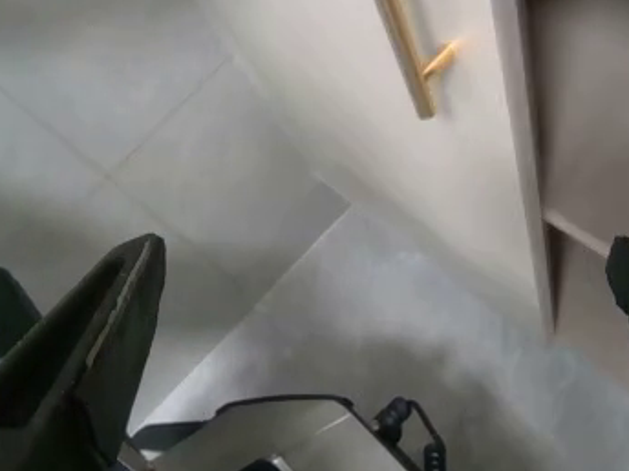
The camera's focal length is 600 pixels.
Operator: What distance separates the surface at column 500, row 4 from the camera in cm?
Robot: 29.6 centimeters
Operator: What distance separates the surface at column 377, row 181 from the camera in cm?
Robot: 73.7 centimeters
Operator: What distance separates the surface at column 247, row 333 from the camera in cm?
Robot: 109.0 centimeters
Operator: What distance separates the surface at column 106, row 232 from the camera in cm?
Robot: 80.2 centimeters
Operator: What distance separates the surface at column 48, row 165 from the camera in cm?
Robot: 70.2 centimeters
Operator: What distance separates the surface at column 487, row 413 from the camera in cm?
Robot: 84.5 centimeters
